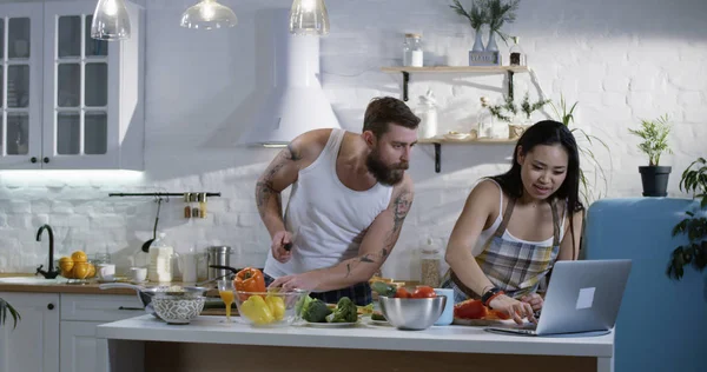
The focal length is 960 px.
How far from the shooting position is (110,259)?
609 cm

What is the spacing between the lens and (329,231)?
3951 millimetres

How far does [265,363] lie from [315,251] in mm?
1063

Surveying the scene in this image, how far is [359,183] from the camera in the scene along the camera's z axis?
154 inches

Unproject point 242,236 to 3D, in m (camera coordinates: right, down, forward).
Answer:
(-0.69, 0.31, 5.92)

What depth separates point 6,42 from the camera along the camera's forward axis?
6.05 m

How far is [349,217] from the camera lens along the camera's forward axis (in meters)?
3.93

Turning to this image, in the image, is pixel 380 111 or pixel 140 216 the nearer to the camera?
pixel 380 111

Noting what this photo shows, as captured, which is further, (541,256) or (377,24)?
(377,24)

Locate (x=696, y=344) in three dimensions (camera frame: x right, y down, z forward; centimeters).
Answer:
(171, 79, 479)

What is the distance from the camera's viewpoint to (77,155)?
19.3ft

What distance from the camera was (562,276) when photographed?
2.61 metres

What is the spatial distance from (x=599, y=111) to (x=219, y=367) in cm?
326

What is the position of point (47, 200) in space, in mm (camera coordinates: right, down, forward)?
(-1991, 96, 6258)

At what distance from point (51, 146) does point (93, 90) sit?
0.43 m

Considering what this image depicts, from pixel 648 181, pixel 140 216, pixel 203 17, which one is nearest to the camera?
pixel 203 17

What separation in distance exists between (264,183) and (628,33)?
250 centimetres

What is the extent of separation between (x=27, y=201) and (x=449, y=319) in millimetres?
4120

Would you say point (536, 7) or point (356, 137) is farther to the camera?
point (536, 7)

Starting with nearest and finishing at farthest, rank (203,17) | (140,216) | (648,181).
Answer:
(203,17)
(648,181)
(140,216)

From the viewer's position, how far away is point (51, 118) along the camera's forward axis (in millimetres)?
5902

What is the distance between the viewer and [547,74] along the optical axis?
5.55 m

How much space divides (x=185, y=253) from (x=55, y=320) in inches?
34.6
